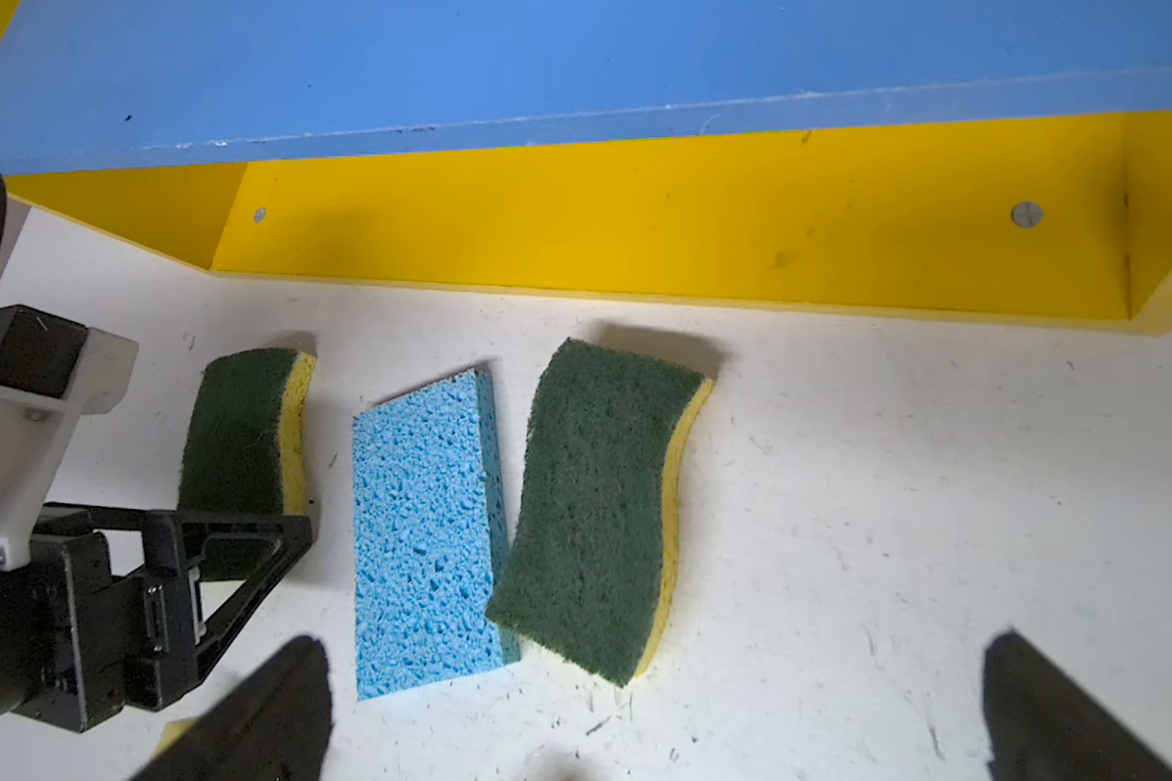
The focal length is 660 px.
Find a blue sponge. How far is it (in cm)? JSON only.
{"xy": [428, 489], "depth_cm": 30.2}
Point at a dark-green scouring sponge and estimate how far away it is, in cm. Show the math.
Pixel: (585, 587)
Endpoints: (522, 495), (677, 529)
Apparent size = sqrt((677 - 522)^2 + (529 - 495)^2) = 159 px
Real size: about 6.6 cm
Depth = focal length * real size / apparent size = 660 * 6.6 / 159 = 27.4 cm
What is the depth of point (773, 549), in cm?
24.9
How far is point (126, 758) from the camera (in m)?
0.340
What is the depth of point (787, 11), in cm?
14.6
